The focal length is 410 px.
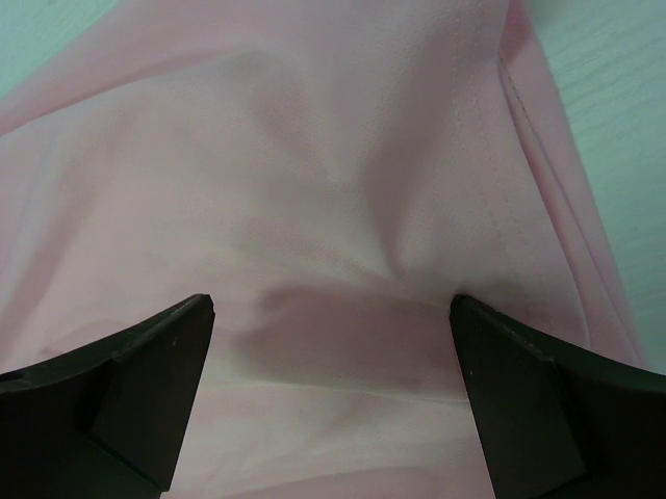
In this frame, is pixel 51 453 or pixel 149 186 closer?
pixel 51 453

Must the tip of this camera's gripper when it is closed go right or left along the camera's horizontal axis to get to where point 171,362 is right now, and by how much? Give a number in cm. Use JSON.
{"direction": "left", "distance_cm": 4.4}

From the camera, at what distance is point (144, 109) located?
17.2cm

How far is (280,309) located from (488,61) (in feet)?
0.367

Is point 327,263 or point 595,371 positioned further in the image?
point 327,263

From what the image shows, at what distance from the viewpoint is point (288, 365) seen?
0.532 feet

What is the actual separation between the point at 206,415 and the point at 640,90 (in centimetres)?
20.8

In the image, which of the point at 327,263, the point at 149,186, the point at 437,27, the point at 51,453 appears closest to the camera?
the point at 51,453

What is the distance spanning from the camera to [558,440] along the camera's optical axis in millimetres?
78

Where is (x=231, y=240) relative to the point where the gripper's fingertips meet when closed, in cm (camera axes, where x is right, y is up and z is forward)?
(-3.8, 2.4, 1.2)

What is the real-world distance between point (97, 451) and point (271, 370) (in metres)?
0.091

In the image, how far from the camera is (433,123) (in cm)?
12.8

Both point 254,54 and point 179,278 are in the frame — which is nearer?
point 254,54

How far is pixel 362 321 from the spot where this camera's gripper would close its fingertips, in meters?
0.014

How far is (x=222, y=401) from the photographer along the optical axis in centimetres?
18.6

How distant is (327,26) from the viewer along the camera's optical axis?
0.463 feet

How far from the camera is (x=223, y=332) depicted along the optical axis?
0.172 m

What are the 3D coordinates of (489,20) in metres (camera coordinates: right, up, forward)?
(0.048, 0.068, 0.120)

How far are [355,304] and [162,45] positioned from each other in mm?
132

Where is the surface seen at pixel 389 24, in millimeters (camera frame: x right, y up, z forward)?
(19, 71, 129)

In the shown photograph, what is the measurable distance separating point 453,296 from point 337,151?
0.206 ft

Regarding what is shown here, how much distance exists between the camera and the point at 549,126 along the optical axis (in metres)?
0.125

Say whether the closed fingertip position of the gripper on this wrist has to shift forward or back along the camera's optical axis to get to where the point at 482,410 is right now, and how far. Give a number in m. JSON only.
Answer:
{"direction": "back", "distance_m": 0.031}

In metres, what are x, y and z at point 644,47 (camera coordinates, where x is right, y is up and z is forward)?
(0.092, 0.059, 0.118)

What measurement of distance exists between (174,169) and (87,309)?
92mm

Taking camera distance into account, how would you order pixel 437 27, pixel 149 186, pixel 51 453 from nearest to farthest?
1. pixel 51 453
2. pixel 437 27
3. pixel 149 186

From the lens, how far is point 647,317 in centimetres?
13.1
